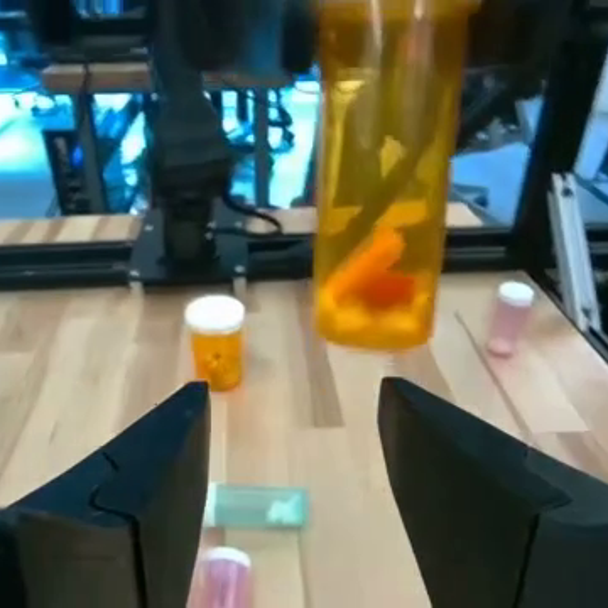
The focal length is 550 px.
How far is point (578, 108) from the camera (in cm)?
49.6
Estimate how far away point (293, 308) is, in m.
0.542
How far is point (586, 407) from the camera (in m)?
0.417
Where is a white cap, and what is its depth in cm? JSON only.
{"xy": [213, 313], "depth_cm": 42.4}
